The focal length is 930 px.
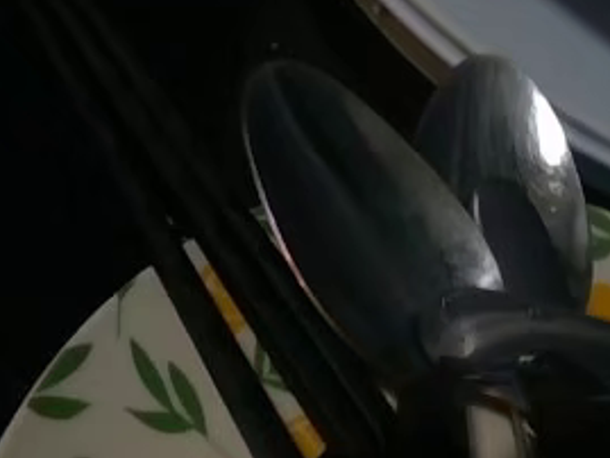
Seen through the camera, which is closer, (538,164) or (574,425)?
(574,425)

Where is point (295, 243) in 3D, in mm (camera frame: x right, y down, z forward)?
(-1, 2, 157)

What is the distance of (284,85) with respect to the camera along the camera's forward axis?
16.5 centimetres

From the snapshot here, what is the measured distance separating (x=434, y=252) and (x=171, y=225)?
6.3 cm

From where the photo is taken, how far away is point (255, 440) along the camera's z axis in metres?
0.16

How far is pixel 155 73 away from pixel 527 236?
0.10 metres

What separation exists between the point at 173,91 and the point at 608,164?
0.345ft

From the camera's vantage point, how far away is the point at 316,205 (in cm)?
15.6

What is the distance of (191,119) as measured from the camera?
0.22 meters

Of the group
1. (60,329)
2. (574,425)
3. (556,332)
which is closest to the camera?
(574,425)

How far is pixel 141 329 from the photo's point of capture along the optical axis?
0.18 m

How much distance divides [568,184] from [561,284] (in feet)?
0.09

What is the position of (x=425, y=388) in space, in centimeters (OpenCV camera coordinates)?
(1.4, 1.8, 10.5)

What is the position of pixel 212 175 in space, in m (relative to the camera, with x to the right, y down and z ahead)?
(-0.019, -0.011, 0.199)

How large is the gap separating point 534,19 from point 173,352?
130 mm

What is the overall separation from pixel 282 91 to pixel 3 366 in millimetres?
73

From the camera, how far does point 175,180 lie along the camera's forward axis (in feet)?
0.65

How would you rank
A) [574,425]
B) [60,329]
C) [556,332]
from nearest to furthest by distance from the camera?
[574,425] → [556,332] → [60,329]

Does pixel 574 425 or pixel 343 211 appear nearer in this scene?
pixel 574 425

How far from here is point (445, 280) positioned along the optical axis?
0.15 m

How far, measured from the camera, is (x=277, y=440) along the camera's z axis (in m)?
0.16

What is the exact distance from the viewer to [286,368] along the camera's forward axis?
0.16m
